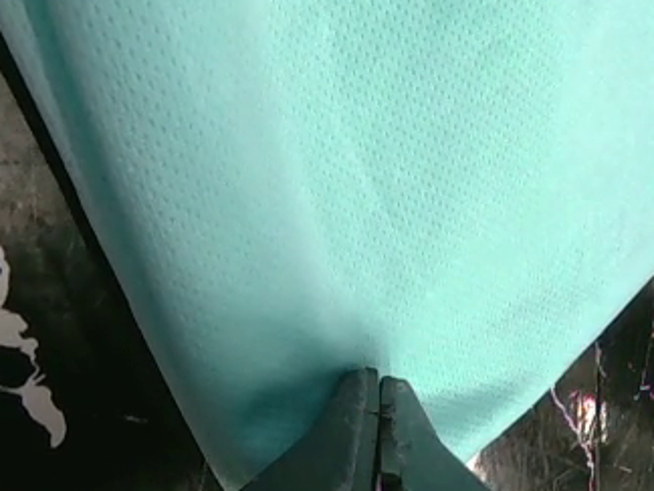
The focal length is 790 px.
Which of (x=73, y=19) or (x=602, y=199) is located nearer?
(x=73, y=19)

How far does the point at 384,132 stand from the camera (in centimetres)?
13.9

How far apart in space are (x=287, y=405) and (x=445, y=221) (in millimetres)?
47

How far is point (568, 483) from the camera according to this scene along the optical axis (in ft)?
0.716

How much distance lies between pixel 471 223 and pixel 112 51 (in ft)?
0.260

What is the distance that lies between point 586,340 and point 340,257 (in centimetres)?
8.3

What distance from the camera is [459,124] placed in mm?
149

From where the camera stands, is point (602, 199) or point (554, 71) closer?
point (554, 71)

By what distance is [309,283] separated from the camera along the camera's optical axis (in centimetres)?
13.1

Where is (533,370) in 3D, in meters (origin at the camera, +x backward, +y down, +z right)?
(-0.176, 0.029, 0.047)

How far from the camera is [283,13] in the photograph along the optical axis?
0.399ft

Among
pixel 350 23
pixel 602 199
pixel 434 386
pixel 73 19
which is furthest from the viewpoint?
pixel 602 199

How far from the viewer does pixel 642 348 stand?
0.761 ft

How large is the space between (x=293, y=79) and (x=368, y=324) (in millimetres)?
46

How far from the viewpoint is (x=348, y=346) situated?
14.0 cm

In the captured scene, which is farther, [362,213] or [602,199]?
[602,199]

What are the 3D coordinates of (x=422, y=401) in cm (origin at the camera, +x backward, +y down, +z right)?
(-15.6, 3.1, 1.9)

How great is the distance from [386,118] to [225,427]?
0.059 m

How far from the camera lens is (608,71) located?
174 mm

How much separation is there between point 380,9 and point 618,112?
0.244ft

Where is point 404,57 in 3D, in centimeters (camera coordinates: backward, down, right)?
(-13.9, -3.3, 1.4)

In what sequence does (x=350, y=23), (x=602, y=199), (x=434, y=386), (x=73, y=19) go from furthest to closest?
(x=602, y=199)
(x=434, y=386)
(x=350, y=23)
(x=73, y=19)

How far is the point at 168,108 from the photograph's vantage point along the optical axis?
109 mm
